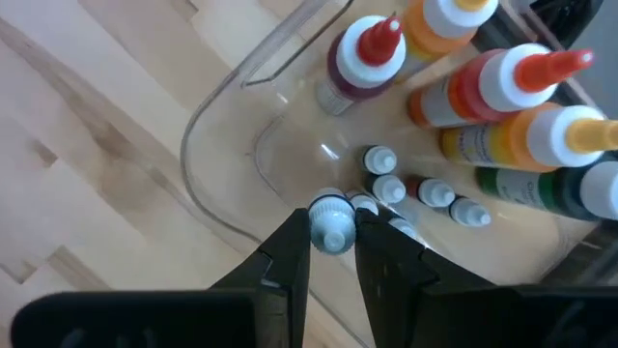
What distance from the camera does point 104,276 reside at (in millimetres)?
228

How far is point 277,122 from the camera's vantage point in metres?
0.227

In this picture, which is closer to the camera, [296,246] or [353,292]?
[296,246]

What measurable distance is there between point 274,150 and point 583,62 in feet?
0.562

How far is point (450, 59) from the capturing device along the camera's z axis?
230mm

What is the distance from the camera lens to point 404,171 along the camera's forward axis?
23.6cm

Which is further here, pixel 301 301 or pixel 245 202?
pixel 245 202

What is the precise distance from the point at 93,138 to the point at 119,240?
0.246 ft

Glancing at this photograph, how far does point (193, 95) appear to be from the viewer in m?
0.222

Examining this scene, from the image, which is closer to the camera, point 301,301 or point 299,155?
point 301,301

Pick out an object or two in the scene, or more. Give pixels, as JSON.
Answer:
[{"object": "clear plastic bin", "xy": [217, 127]}]

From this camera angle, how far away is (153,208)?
0.227m

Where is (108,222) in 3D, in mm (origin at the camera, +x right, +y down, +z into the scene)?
(-144, 36, 225)

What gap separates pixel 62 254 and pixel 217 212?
0.117 metres

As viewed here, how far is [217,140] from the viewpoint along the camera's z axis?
0.226m

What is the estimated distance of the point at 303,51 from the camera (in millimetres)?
224

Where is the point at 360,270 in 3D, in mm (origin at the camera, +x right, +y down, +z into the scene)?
(17, 31, 100)

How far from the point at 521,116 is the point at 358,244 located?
0.116 m
